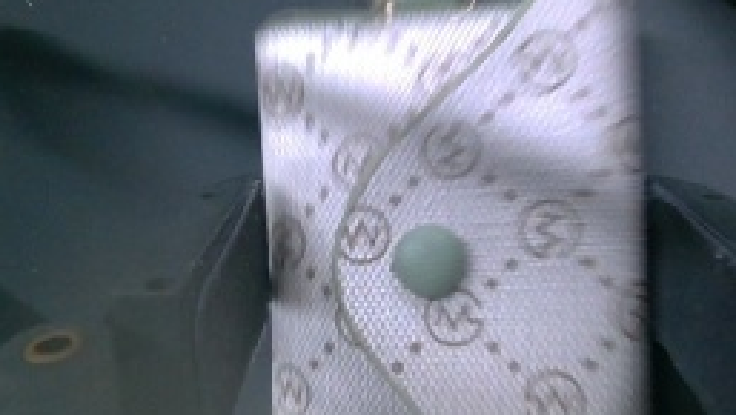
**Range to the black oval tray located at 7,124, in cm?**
19.2 centimetres.

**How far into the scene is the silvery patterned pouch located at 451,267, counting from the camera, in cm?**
8.3 centimetres from the camera.

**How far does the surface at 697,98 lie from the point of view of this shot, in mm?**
Roughly 107 millimetres from the viewpoint.

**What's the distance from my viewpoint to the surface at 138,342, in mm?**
Estimated at 70 millimetres.

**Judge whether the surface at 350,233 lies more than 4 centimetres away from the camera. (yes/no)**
yes

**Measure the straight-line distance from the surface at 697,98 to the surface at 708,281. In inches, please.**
Looks like 1.8 inches.

